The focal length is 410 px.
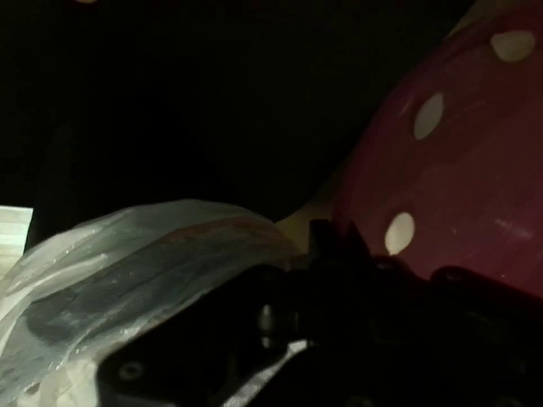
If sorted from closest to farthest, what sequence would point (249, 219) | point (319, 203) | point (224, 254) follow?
point (224, 254)
point (249, 219)
point (319, 203)

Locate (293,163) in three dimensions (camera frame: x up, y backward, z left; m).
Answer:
(0.060, -0.624, -0.032)

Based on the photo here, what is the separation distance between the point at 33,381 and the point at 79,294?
0.051 m

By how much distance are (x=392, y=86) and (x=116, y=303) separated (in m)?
0.487

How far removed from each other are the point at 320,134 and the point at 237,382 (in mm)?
517

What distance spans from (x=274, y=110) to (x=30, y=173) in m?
0.292

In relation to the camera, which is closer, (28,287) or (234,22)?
(28,287)

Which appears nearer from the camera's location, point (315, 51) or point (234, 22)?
point (234, 22)

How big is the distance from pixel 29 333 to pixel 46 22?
260 millimetres

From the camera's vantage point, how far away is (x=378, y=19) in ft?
1.588

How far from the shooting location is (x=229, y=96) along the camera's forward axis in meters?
0.481

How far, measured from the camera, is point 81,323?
227mm

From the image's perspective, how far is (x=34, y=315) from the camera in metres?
0.238

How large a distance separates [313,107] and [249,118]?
90 millimetres

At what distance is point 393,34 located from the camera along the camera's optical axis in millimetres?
512

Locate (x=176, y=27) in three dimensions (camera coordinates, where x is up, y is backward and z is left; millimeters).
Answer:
(169, -395, 91)

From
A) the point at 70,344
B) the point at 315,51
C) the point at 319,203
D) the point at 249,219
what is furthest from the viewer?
the point at 319,203

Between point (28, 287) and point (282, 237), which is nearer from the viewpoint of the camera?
point (28, 287)

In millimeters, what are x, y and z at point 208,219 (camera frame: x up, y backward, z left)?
(-11, -278, 42)

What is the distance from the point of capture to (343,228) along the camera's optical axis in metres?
0.160

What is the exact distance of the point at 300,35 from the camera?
458 mm

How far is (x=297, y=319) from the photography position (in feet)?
0.408

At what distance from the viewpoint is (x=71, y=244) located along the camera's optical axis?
0.857 ft
